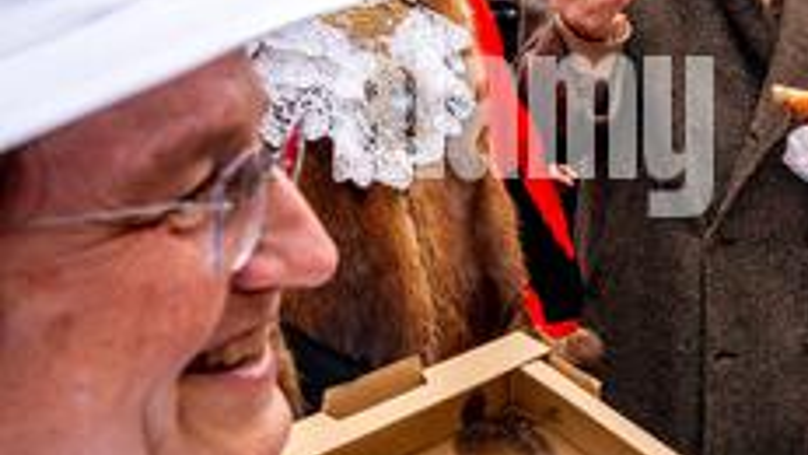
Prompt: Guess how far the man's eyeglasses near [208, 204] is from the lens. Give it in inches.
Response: 19.2

